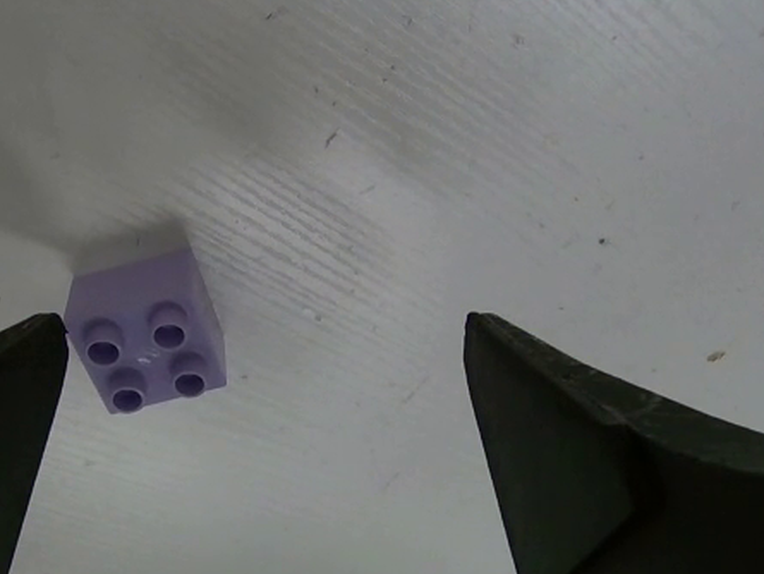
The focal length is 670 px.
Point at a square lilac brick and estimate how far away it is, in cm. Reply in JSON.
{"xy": [141, 322], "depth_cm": 15.6}
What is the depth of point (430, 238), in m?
0.177
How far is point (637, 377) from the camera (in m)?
0.216
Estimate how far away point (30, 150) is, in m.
0.151
